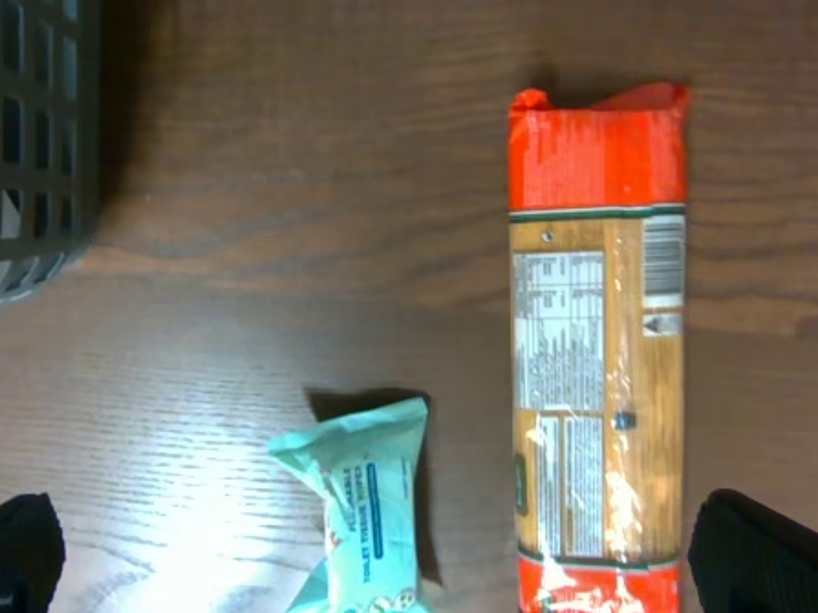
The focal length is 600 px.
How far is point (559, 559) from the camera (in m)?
0.31
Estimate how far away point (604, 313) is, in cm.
29.1
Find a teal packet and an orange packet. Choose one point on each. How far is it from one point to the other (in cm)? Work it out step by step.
Teal packet: pixel (361, 531), depth ≈ 30.2 cm
Orange packet: pixel (601, 366), depth ≈ 29.4 cm
Difference in the image plane ≈ 14.6 cm
Depth difference = 30.2 - 29.4 = 0.8 cm
Total distance = √(difference in the image plane² + depth difference²) = √(14.6² + 0.8²) = 14.6 cm
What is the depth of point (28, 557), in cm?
8.7
